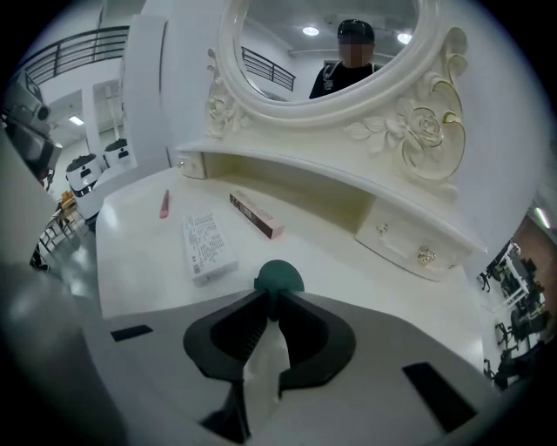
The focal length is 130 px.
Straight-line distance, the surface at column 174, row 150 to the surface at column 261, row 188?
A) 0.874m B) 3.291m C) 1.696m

A

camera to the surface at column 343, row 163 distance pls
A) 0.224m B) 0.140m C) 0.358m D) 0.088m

A

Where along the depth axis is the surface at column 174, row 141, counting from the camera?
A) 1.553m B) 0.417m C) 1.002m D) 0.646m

D

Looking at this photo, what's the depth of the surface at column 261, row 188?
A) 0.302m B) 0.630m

A

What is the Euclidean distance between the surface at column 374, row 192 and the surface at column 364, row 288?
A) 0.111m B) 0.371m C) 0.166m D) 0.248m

A

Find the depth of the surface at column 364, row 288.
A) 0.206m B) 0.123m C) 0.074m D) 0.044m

B

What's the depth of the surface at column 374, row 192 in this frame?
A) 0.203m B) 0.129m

B

